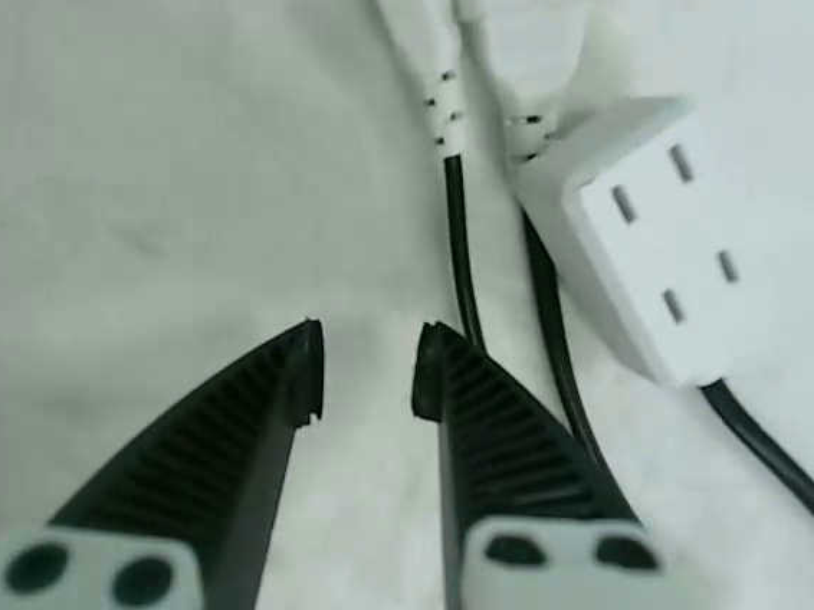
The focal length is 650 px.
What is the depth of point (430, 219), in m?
0.134
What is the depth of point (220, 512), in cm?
8.5
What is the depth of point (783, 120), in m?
0.132
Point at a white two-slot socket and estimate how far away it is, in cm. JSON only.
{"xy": [620, 199], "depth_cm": 10.8}
